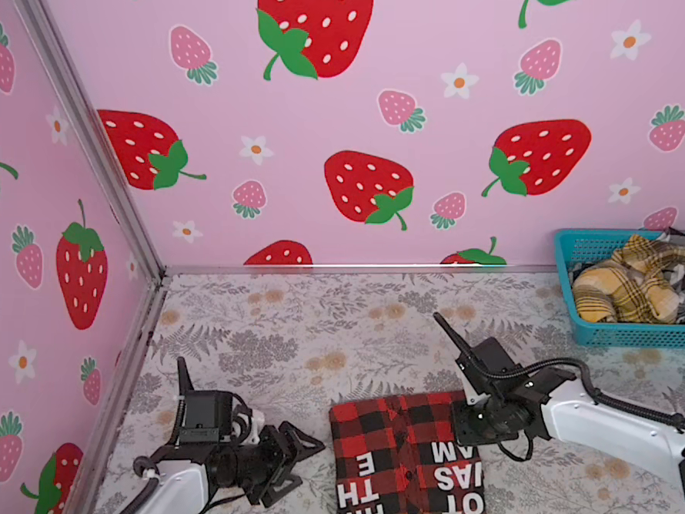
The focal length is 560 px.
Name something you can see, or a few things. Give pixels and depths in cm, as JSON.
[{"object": "yellow plaid shirt", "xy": [643, 283], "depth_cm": 107.6}, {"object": "teal plastic basket", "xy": [575, 246], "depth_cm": 118.0}]
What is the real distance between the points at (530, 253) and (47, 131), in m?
0.94
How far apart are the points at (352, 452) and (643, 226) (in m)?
0.78
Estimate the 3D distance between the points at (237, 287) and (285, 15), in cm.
54.8
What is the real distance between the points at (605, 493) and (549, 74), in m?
0.70
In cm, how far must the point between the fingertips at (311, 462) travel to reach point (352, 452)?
7.8
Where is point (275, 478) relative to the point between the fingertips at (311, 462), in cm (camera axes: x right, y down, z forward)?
-3.6, -0.1, -9.0
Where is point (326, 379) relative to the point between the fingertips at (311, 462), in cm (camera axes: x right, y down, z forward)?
0.2, -11.1, 18.6
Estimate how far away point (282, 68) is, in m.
0.93
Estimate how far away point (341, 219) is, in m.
1.18
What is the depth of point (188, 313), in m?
1.16
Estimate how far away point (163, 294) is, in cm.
120.9
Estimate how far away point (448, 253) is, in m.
1.24
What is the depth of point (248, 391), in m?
1.04
